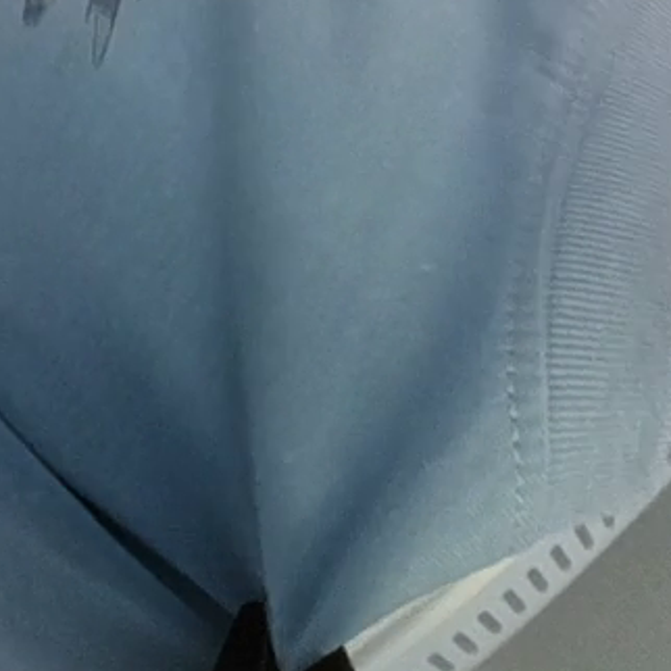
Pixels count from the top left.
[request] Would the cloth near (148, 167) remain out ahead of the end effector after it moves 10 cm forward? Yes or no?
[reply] No.
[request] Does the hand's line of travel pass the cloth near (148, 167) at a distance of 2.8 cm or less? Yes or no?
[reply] No.
